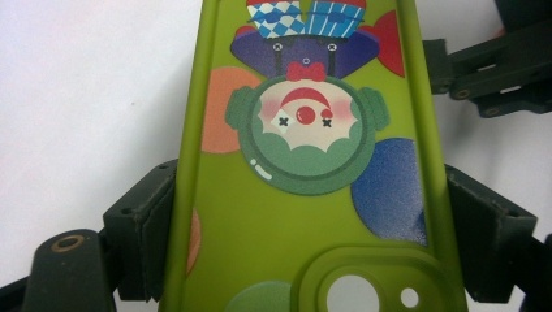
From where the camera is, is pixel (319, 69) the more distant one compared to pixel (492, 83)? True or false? false
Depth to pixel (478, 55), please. Close to 0.109 m.
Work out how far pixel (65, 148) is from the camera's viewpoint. Roughly 0.156 m from the viewpoint.
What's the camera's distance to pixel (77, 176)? It's 0.152 m away.
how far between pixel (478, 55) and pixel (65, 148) It comes to 0.205 m.
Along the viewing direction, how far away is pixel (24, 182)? 0.150 m.
